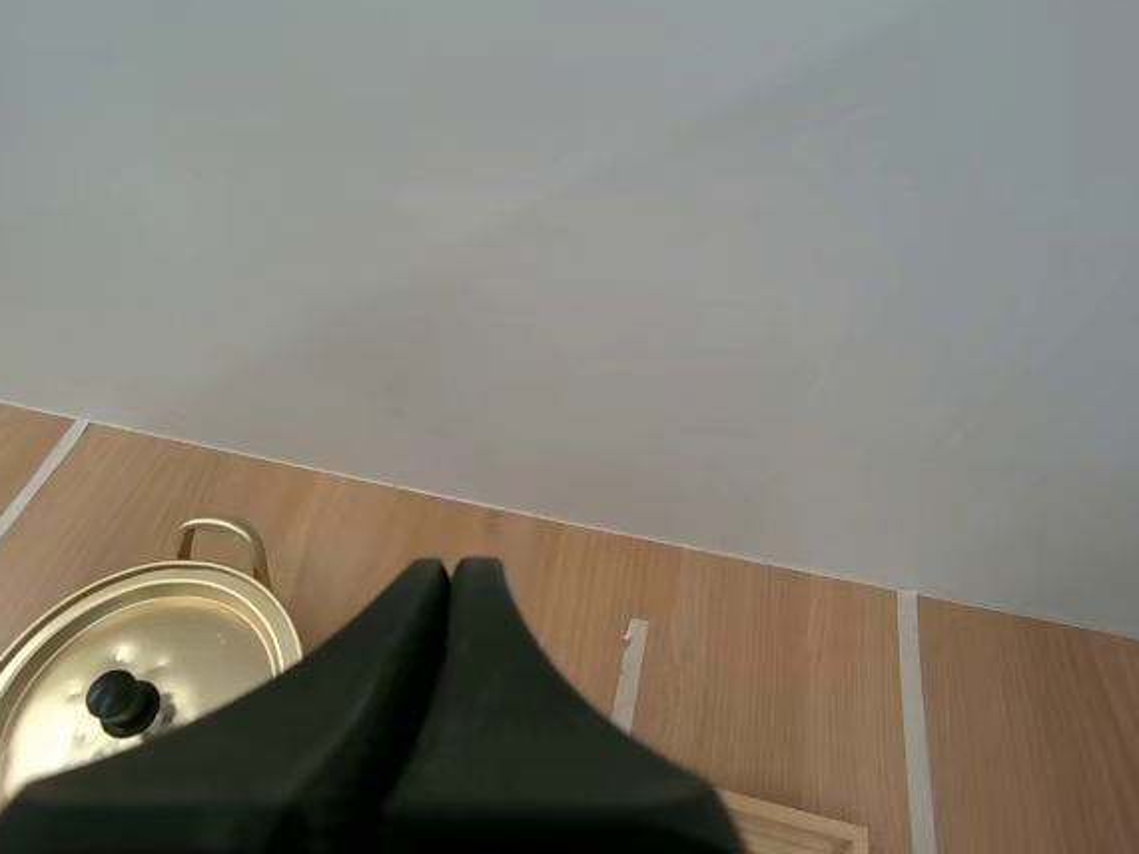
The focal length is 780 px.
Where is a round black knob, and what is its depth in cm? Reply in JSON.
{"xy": [122, 703], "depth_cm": 36.1}
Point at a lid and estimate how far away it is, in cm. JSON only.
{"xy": [148, 649], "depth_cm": 40.7}
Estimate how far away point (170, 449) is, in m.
0.586
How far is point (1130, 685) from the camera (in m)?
0.452
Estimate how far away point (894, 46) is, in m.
0.255
